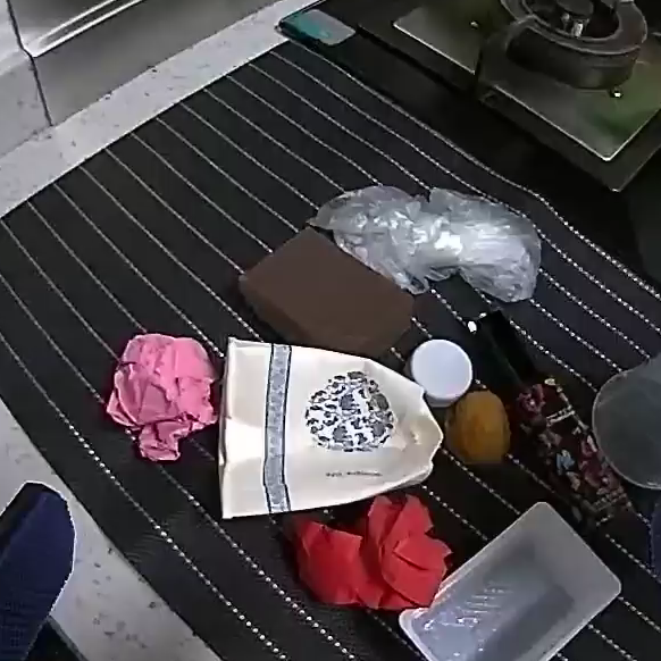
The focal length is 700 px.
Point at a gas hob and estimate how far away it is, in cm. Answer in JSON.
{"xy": [572, 42], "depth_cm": 44.5}
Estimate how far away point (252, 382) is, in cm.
29.5
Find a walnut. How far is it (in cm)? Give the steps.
Location: (478, 428)
Edge pixels: (479, 387), (479, 466)
Span in pixels = 466 − 387 = 79 px
Real span ≈ 3.7 cm
Depth = focal length × real span / span in pixels = 700 × 3.7 / 79 = 32.8 cm
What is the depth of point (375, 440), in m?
0.309
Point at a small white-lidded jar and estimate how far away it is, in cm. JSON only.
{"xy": [442, 368], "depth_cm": 33.4}
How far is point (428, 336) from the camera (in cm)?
35.4
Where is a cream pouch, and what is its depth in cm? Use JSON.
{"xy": [323, 428], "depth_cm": 30.8}
